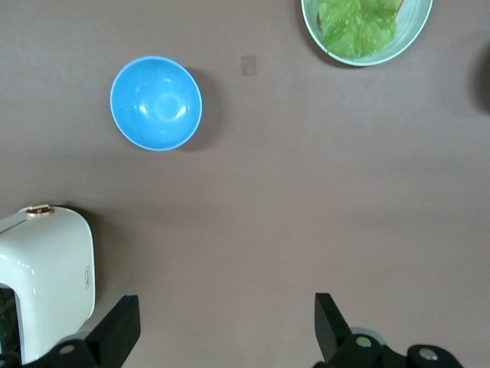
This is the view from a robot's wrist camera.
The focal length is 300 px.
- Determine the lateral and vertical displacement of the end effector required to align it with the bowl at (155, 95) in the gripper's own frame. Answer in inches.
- 5.4 inches to the left; 7.1 inches up
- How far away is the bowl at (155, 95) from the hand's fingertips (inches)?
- 15.6 inches
